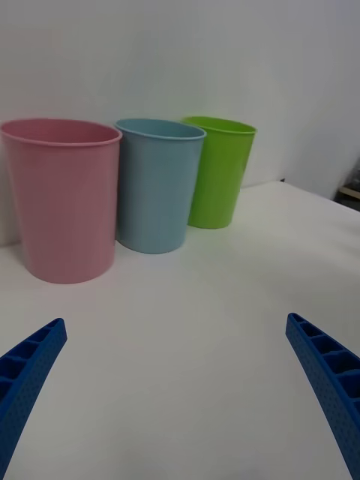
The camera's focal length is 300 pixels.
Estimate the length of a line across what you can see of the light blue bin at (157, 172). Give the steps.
Actual size ≈ 26.2 cm
Edges: (160, 120), (160, 252)
Size in the image = 252 - 120 = 132 px
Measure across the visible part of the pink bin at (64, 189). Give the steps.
Actual size ≈ 26.3 cm
Edges: (54, 282), (61, 119)
Size in the image = √((61 - 54)² + (282 - 119)²) = 163 px
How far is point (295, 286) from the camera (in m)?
0.533
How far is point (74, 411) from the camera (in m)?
0.302
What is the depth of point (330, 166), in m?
1.300
